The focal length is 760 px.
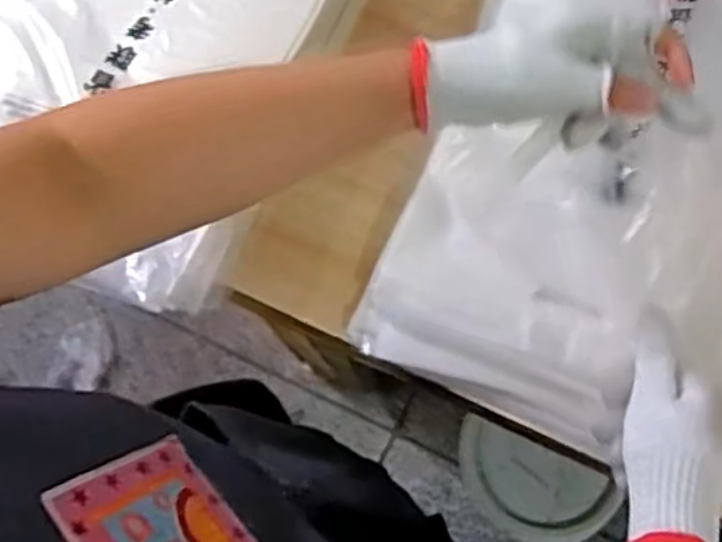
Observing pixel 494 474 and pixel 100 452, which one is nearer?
pixel 100 452

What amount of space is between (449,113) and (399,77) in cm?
3.4

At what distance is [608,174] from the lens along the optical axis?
0.590 m

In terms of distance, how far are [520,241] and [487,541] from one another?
868 mm

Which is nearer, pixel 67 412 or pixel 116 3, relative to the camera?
pixel 67 412

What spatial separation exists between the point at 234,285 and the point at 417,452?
0.840 metres

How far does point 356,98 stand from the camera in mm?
413

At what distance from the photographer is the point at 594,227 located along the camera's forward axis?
580 mm

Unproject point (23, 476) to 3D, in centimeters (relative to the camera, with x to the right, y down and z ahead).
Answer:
(-10.6, 6.4, 27.7)

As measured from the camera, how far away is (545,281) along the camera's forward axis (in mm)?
582

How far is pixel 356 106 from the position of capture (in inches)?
16.31

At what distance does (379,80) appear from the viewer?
41.0 centimetres

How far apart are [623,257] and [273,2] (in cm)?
35.3

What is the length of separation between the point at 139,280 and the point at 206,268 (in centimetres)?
5.2

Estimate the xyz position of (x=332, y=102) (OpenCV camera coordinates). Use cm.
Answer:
(-1.5, -9.1, 41.4)

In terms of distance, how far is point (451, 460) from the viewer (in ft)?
4.484

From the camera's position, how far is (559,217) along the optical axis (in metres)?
0.589

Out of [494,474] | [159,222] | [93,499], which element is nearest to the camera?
[93,499]

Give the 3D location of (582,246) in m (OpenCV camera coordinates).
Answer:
(0.173, -0.018, 0.580)

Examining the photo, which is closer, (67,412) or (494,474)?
(67,412)

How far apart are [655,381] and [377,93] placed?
229 millimetres

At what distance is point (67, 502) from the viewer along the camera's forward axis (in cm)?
28.3

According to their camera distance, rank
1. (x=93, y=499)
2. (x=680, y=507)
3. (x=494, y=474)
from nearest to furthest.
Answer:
(x=93, y=499), (x=680, y=507), (x=494, y=474)
